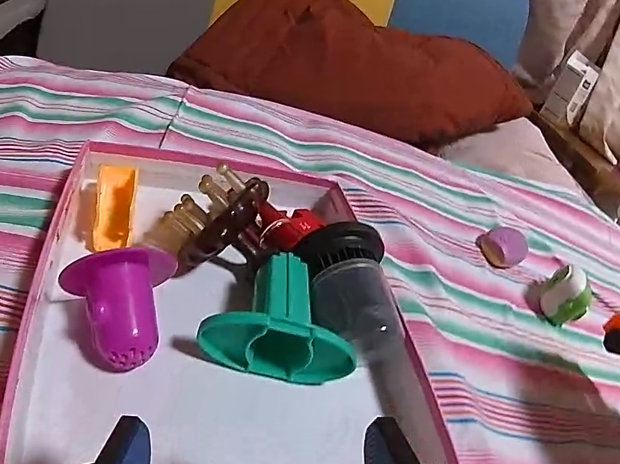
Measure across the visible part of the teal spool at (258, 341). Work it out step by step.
True span ≈ 5.0 cm
Opposite edges: (218, 364), (311, 313)
Span in the image = √((311 − 218)² + (364 − 313)²) = 106 px
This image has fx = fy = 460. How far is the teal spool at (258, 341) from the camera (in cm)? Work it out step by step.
Distance = focal length × true span / span in the image = 460 × 5.0 / 106 = 21.7 cm
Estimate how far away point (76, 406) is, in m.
0.183
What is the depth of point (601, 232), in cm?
57.9
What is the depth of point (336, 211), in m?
0.320
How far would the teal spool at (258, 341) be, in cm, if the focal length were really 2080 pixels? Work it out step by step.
Distance = focal length × true span / span in the image = 2080 × 5.0 / 106 = 98.1 cm
